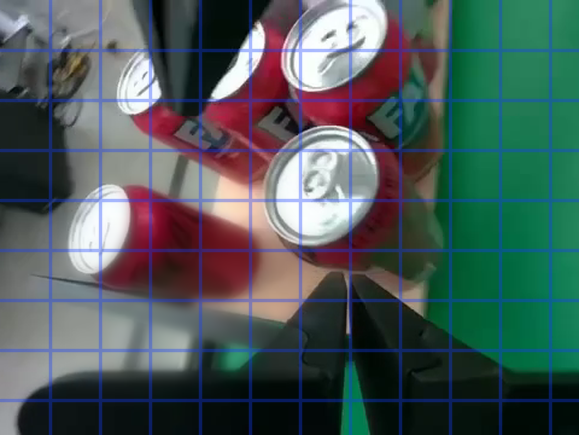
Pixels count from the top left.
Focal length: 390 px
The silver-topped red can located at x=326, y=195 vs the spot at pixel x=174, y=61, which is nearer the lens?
The spot at pixel x=174, y=61
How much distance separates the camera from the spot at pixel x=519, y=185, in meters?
Approximately 0.277 meters
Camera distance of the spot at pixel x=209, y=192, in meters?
Approximately 1.637 meters
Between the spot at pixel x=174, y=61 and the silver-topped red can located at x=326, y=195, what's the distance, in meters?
Approximately 0.077 meters
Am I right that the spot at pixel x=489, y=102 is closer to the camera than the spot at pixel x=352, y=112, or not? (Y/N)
N
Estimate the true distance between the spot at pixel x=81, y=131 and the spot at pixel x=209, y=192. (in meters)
Approximately 1.145 meters
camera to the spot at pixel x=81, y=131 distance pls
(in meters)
Approximately 2.288 meters
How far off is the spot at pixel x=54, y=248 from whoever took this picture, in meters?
Approximately 2.101 meters
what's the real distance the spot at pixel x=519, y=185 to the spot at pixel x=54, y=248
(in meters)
Approximately 2.305 meters
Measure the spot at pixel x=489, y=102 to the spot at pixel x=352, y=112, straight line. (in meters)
Approximately 0.181 meters
